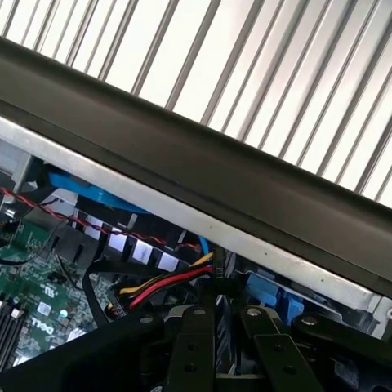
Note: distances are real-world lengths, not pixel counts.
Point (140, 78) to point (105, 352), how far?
about 299 mm
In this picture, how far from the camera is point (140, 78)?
about 332 mm
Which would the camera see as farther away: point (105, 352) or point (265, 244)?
point (265, 244)
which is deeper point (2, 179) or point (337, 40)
point (337, 40)
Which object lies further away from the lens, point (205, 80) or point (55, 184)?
point (205, 80)
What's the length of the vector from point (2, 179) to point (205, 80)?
about 207 mm
